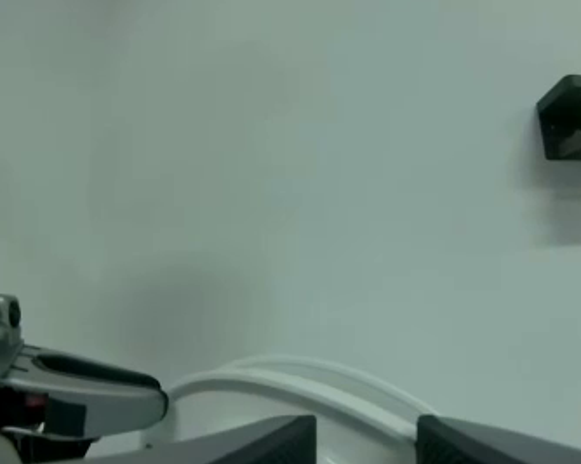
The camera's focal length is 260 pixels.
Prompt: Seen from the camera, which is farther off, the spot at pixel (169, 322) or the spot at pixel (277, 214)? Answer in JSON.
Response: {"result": "spot at pixel (169, 322)"}

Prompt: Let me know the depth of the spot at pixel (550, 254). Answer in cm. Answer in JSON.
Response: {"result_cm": 28.3}

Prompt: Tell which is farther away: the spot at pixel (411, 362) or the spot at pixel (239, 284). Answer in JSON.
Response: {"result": "spot at pixel (239, 284)"}

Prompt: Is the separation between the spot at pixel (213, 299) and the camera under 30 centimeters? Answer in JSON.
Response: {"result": false}

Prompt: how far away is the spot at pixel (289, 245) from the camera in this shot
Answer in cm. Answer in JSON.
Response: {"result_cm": 45.5}

